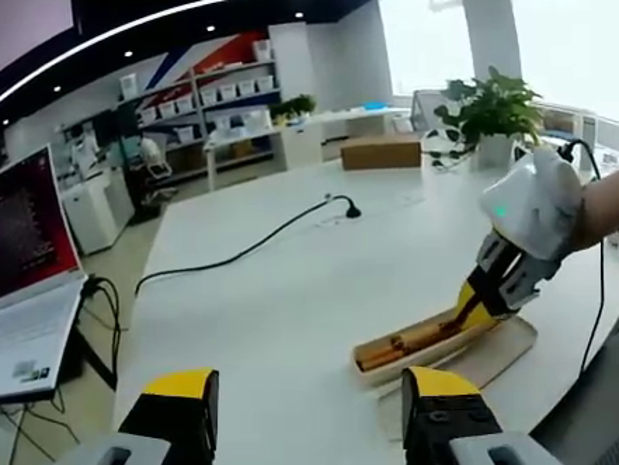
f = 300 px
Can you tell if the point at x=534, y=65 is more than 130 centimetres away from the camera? yes
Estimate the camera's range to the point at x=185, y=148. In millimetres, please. The estimated depth of the point at x=185, y=148 from the camera is 5132 millimetres.
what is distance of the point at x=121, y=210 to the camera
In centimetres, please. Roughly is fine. Relative to the camera, the point at x=121, y=210 sits at a depth of 361 centimetres.
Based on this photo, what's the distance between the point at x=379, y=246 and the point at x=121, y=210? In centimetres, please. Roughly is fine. Taking depth into account, the point at x=379, y=246 and the point at x=121, y=210 are 414 centimetres apart.
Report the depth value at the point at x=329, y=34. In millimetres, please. The range from the camera to the point at x=329, y=34 is 5045 millimetres.
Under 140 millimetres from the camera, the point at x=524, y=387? no
